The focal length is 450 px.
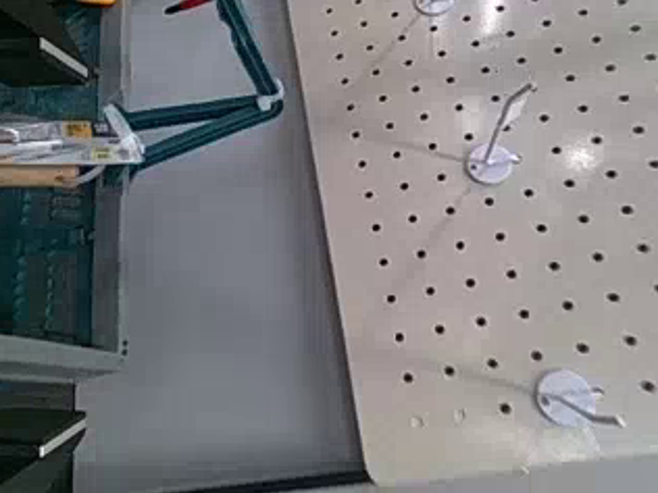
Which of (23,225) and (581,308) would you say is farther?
(581,308)

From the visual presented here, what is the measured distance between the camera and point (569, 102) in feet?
1.179

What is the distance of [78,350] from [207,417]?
185 mm

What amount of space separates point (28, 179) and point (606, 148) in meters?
0.385

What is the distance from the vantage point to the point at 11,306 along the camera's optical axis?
0.265 meters

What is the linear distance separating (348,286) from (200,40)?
0.347 m

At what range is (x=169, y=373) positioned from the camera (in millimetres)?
386

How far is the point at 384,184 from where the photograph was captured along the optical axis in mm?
369

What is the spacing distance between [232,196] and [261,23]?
0.208 m

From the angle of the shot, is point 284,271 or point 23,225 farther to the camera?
point 284,271

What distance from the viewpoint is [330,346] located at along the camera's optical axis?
14.37 inches

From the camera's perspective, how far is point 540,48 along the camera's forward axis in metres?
0.379

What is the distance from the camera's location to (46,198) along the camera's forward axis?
288mm

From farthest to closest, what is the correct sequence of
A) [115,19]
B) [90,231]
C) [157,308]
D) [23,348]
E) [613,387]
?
[157,308] > [115,19] > [613,387] > [90,231] > [23,348]

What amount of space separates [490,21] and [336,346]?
0.309 meters

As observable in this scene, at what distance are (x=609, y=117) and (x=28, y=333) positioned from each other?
42.8 centimetres

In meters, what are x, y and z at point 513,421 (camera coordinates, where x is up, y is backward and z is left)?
(-0.115, -0.299, -0.120)

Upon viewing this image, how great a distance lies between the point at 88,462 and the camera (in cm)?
37.5

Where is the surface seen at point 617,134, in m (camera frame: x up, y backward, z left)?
(0.084, -0.344, -0.214)

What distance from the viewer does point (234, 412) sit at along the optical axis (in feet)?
1.194

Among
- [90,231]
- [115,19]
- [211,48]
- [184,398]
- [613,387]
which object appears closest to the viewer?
[90,231]

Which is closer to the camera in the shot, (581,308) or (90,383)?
(581,308)

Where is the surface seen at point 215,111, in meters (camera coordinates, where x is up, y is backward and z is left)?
(0.086, -0.283, 0.072)
